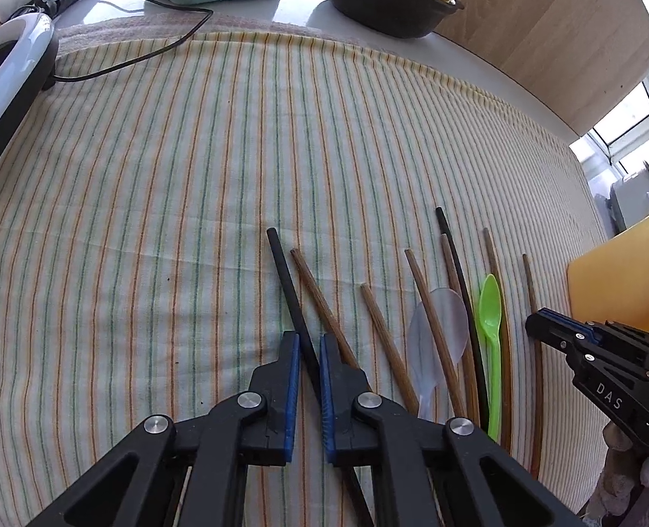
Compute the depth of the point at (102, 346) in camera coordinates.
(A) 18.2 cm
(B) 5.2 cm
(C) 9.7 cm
(C)
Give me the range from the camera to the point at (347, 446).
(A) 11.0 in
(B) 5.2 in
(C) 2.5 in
(C)
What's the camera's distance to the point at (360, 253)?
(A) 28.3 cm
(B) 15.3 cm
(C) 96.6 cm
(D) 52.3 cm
(B)
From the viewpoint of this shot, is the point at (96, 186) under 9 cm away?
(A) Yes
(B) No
(B)
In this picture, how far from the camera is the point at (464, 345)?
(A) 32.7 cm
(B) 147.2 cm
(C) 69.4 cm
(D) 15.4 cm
(D)
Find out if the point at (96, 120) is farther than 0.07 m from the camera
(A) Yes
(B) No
(A)
